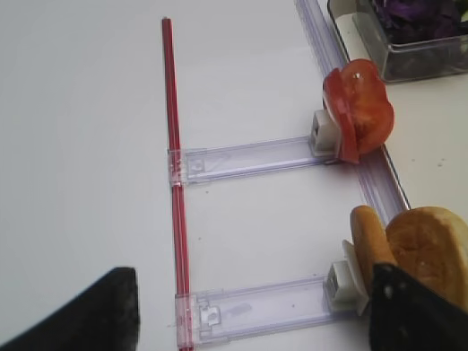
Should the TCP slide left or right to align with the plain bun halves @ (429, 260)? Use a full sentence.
In this image, the plain bun halves @ (429, 260) sit on the gripper's right.
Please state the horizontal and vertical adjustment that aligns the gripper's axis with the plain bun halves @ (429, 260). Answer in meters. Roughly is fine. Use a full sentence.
It's 0.11 m right and 0.07 m down in the gripper's frame.
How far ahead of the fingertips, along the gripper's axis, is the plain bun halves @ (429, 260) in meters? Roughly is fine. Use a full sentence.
Along where the gripper points, the separation between its tips and the plain bun halves @ (429, 260) is 0.14 m.
